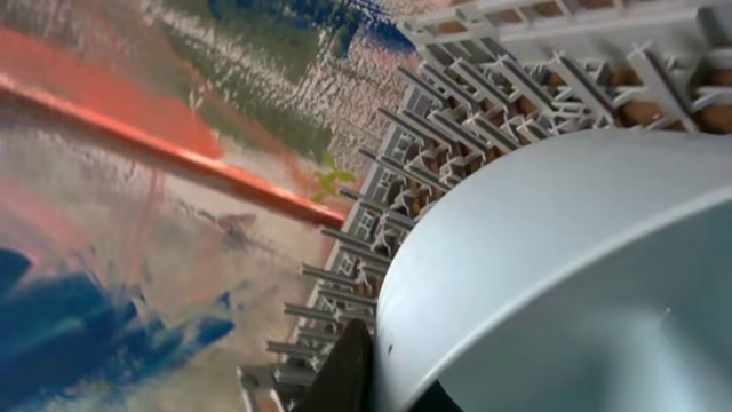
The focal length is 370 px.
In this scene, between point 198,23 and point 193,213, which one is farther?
point 193,213

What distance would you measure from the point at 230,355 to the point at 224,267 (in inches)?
6.21

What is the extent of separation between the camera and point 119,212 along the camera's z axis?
0.462m

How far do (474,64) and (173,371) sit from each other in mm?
605

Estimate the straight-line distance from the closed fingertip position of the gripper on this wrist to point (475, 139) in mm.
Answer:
333

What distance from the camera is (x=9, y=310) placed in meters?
0.441

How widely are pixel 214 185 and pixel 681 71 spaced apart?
501 mm

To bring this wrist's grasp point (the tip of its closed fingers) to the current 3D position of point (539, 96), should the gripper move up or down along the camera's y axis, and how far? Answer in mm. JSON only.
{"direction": "up", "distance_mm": 134}

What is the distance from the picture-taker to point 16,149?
399 mm

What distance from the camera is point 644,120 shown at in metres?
0.281

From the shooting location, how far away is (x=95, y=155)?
0.433 m

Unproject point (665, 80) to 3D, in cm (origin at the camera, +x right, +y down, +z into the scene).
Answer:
(18.5, -7.9, 22.9)

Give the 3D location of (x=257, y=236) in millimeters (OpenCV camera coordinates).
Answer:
(-166, 44, 555)

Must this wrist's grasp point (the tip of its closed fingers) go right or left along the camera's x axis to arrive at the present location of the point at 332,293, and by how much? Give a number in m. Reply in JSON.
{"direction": "left", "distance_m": 0.048}

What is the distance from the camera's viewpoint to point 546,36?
324mm

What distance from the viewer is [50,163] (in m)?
0.416

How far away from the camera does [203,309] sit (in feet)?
1.808

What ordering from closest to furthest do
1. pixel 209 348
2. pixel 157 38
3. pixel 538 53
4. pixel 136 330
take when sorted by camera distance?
pixel 538 53 < pixel 157 38 < pixel 136 330 < pixel 209 348

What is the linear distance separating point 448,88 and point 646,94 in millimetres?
202

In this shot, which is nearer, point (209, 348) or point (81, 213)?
point (81, 213)

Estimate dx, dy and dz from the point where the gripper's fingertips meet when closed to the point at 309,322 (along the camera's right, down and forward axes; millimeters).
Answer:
(-81, 126, 418)

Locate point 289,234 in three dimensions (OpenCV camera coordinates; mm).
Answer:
(-122, 42, 576)

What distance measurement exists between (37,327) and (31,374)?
0.224 ft

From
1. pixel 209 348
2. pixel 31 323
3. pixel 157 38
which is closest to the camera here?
pixel 157 38

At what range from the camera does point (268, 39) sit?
1.558 feet

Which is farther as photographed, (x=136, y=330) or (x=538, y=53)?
(x=136, y=330)

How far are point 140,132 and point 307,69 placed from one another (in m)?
0.225
